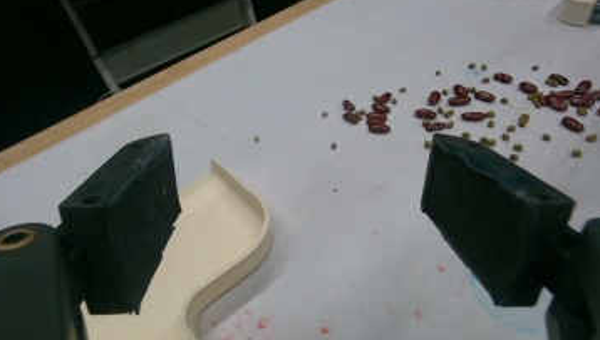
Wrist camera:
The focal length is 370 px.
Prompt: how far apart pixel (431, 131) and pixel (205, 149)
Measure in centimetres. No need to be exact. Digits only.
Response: 18

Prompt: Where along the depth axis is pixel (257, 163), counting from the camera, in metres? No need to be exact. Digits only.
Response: 0.28

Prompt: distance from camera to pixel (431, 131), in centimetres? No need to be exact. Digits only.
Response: 28

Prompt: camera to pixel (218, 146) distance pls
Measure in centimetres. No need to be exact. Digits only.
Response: 31

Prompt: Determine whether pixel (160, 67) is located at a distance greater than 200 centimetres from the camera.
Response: Nope

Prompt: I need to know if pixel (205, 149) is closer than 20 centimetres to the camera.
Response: Nope

